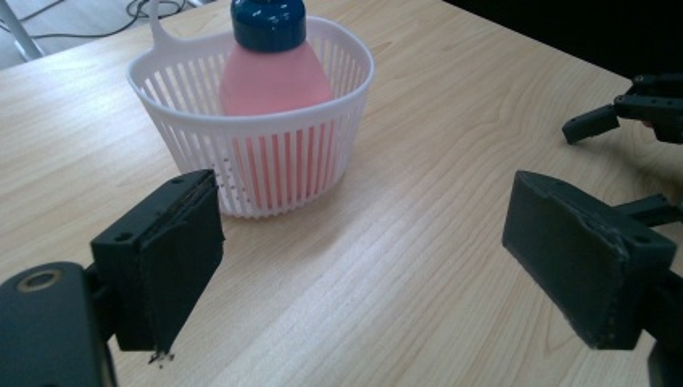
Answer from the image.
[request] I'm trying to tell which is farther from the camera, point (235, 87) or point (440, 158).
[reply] It's point (440, 158).
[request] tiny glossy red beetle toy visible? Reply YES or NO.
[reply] NO
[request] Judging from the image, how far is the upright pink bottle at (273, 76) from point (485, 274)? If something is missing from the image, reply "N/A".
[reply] About 18.4 cm, straight-line.
